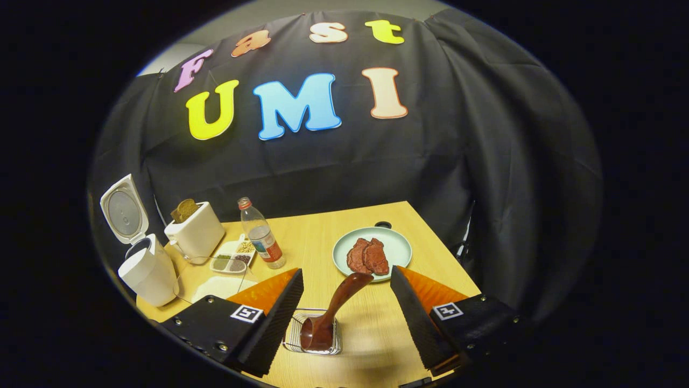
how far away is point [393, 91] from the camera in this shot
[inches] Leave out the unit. 22.8
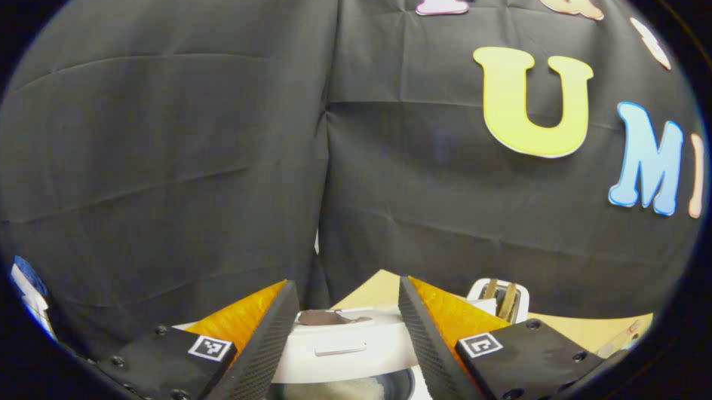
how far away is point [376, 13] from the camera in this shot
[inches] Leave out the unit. 24.1
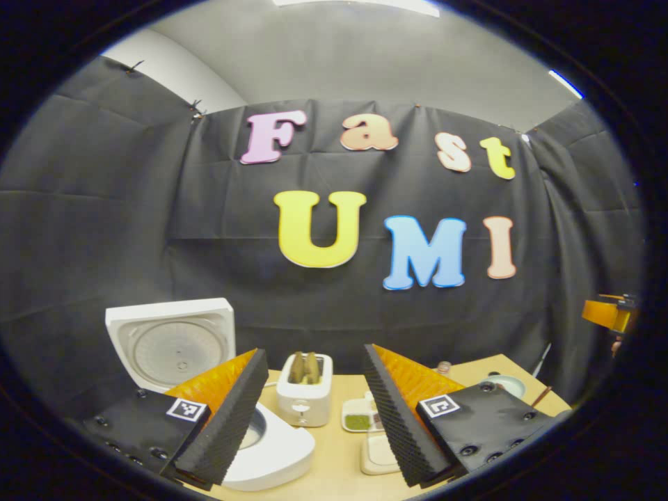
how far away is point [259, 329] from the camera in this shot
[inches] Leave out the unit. 33.0
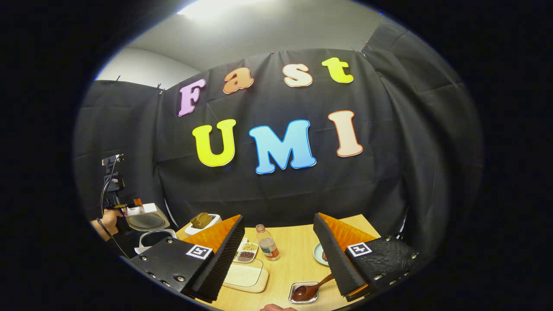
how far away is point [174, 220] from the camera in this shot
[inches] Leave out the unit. 29.3
